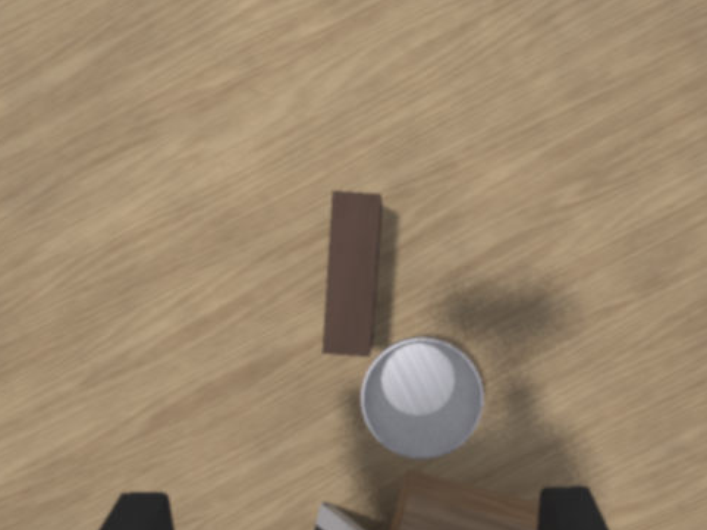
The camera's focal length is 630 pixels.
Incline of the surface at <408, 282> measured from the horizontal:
0°
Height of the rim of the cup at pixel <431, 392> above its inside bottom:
0.051 metres
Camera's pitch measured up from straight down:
4°
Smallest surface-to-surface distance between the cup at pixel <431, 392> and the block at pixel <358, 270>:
0.005 metres
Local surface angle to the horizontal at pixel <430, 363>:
0°
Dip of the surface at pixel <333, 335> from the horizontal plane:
0°
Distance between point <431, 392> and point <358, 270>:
0.110 metres
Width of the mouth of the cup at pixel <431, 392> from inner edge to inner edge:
0.062 metres
